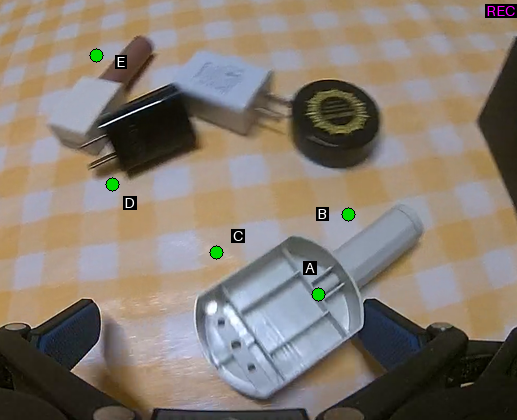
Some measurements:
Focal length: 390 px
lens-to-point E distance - 24.4 cm
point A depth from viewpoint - 13.7 cm
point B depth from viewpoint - 18.8 cm
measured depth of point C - 17.8 cm
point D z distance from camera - 19.5 cm
